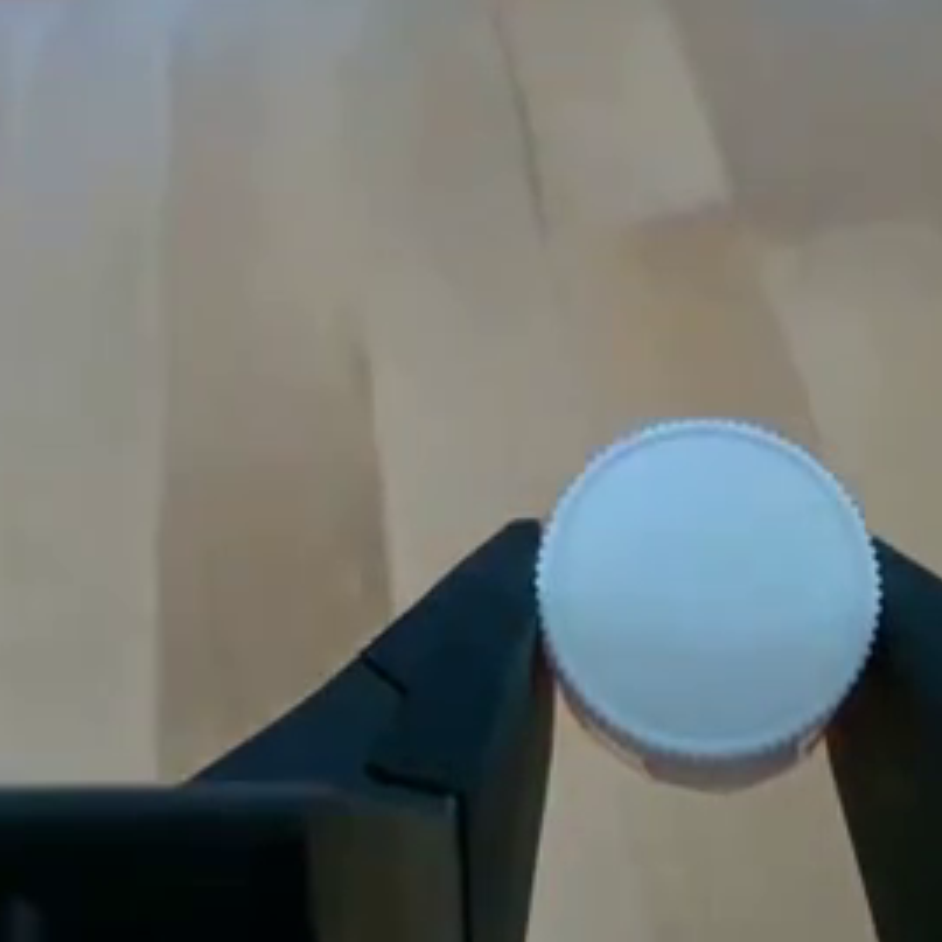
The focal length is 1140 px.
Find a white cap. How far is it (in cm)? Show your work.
Position in the image: (705, 551)
Endpoints: (604, 734), (807, 454)
Span in the image = √((807 − 604)² + (734 − 454)²) = 346 px
True span ≈ 2.7 cm
Depth = focal length × true span / span in the image = 1140 × 2.7 / 346 = 8.9 cm
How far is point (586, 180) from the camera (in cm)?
28.7
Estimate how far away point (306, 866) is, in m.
0.035
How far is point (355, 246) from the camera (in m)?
0.280
